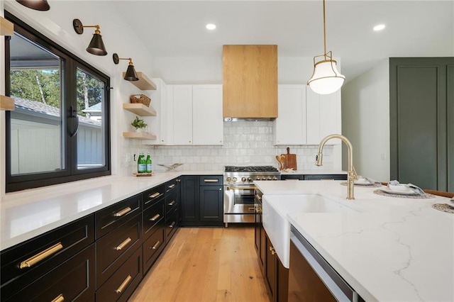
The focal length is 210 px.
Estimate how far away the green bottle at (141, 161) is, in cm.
283.6
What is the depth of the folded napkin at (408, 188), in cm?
136.7
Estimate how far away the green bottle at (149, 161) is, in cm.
287.9
